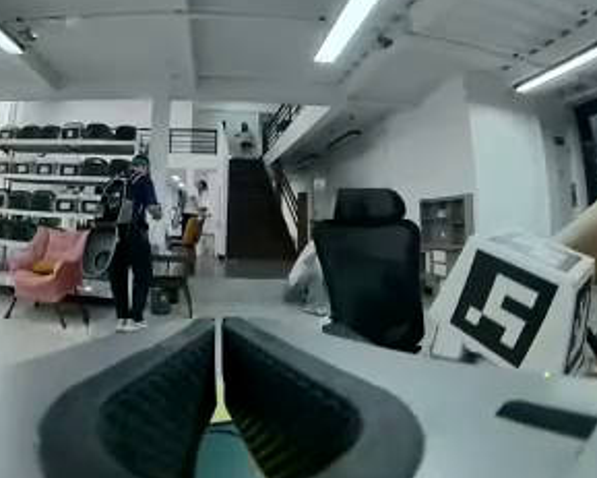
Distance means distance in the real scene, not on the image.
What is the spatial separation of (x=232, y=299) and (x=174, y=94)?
2655 mm

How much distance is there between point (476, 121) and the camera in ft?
11.327

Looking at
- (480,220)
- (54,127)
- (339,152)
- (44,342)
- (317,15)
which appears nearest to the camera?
(44,342)

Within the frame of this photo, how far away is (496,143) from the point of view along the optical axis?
3551mm

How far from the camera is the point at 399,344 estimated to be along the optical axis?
139.7cm

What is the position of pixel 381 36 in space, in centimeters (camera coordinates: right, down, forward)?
(77.2, -162.7, 229.6)

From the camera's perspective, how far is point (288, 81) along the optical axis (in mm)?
3656

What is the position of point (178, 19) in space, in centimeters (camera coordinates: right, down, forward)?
(-89.4, -174.8, 196.0)

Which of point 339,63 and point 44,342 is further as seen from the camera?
point 339,63

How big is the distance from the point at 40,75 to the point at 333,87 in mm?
3681

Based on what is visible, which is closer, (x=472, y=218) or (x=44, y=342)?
(x=44, y=342)

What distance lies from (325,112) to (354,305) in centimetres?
362.1

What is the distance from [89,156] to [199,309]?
2098 mm

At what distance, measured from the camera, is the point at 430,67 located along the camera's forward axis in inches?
130.59

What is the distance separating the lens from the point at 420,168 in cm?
429.6

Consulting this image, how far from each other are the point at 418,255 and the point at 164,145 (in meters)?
2.967

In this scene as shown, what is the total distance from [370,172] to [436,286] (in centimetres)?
211.9

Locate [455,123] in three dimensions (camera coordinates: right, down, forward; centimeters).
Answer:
(196.9, -131.0, 361.7)

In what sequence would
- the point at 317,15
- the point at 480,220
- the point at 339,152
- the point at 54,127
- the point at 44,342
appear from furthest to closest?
the point at 339,152 → the point at 480,220 → the point at 54,127 → the point at 317,15 → the point at 44,342

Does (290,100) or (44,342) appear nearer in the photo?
(44,342)

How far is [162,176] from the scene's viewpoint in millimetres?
3258

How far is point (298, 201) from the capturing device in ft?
16.552

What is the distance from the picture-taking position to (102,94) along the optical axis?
9.832 ft
